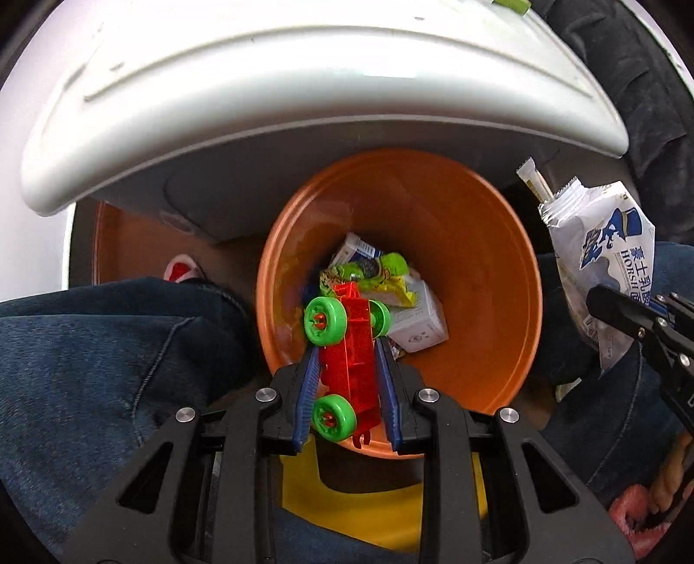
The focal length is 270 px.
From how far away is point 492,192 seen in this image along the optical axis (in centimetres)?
18.9

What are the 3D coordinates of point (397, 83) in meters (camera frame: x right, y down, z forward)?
(0.022, -0.083, 0.088)

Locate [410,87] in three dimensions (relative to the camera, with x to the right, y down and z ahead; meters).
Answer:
(0.027, -0.083, 0.090)

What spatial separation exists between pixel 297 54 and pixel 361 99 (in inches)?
1.42

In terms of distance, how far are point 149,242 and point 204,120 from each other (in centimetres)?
46.5

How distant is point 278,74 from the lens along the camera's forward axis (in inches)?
3.07

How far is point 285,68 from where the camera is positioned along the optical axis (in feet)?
0.26

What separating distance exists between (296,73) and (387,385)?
0.408 feet

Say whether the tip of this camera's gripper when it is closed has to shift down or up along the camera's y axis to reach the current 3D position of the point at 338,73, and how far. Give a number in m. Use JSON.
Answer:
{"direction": "up", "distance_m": 0.117}

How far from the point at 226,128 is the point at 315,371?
0.343 feet

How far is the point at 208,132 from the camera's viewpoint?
0.271 feet

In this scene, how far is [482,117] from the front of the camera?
105mm

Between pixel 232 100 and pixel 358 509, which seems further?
pixel 358 509

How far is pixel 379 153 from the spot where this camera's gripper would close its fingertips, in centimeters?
13.9

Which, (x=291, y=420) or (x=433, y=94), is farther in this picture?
(x=433, y=94)

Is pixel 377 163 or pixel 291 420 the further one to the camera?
pixel 377 163

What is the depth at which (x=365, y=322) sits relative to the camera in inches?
4.54

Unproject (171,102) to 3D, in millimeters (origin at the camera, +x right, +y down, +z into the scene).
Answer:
(-69, -70, 70)

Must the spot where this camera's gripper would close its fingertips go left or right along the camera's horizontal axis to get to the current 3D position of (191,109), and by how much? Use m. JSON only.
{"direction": "left", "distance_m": 0.059}

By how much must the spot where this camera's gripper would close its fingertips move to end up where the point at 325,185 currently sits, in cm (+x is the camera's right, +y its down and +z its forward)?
(-1.5, -10.5, 5.6)

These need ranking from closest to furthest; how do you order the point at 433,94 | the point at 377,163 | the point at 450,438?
the point at 450,438, the point at 433,94, the point at 377,163

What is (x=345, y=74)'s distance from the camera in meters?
0.08

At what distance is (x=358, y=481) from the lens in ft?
0.86

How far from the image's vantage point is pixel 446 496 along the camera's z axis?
0.143 ft

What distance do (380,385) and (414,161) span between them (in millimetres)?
168

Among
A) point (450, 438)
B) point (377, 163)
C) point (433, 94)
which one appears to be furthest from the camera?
point (377, 163)

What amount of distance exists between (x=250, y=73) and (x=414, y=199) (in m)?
0.18
